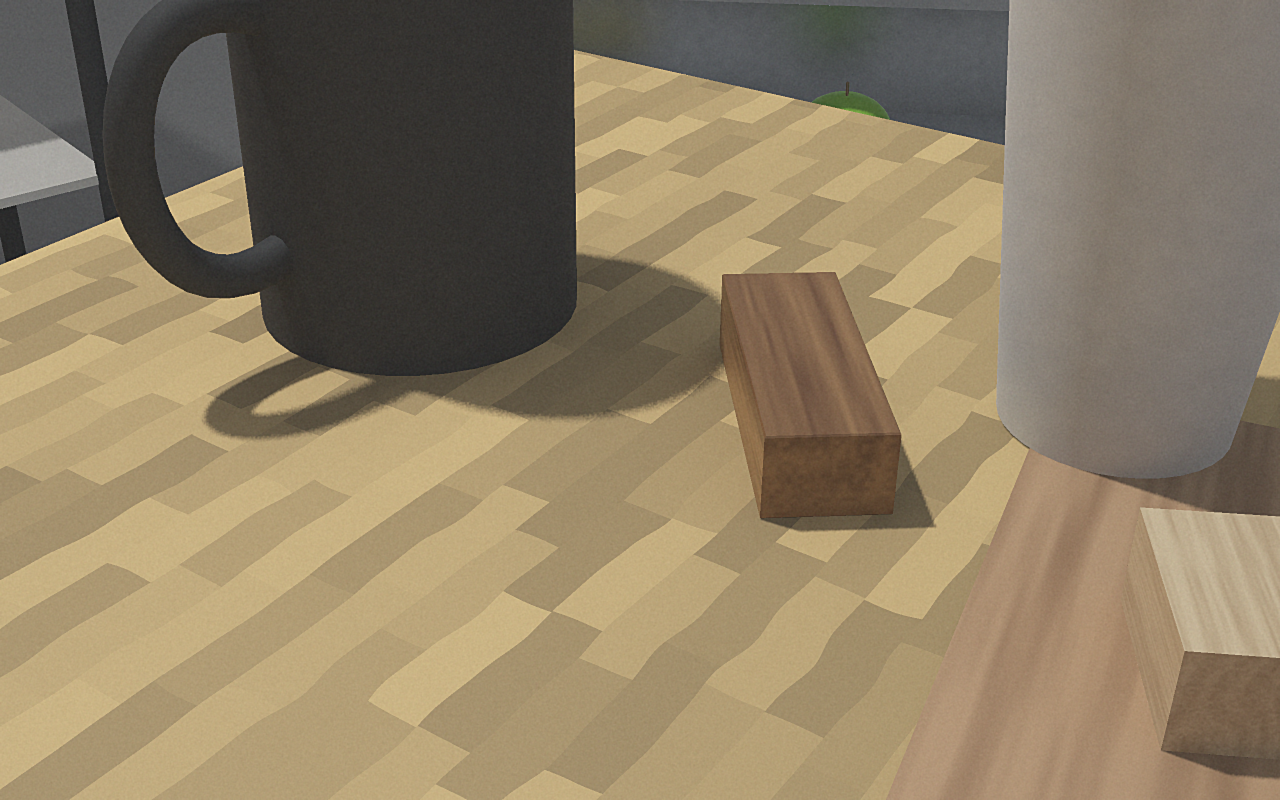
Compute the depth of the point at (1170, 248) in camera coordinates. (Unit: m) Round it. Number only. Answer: 0.29
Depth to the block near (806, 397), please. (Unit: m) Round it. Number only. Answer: 0.31
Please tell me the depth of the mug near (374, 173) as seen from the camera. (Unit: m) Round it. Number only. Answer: 0.33
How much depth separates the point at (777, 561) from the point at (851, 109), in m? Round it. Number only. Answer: 0.85
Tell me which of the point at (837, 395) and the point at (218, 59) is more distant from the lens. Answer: point at (218, 59)
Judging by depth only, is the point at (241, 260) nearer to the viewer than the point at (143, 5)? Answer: yes
